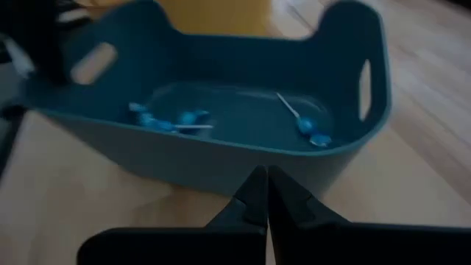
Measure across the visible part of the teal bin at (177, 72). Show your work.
Real size: about 25.5 cm
Edges: (22, 97), (390, 97)
Size in pixels = 390 - 22 = 368 px
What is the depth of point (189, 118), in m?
0.292
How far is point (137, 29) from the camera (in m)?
0.283
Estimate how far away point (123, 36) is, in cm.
27.1
